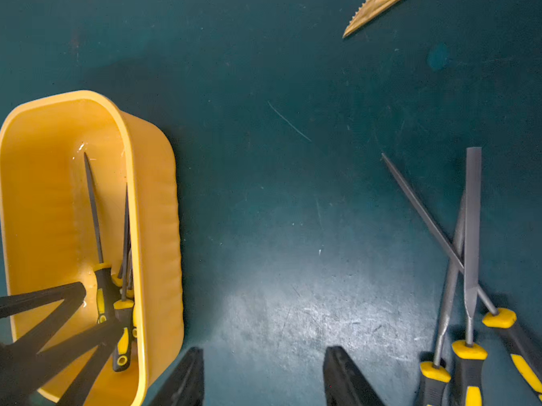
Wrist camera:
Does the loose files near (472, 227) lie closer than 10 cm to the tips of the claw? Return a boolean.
false
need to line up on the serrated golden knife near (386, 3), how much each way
9.3 cm right, 12.8 cm up
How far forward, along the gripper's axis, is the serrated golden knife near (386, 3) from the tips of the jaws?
16.9 cm
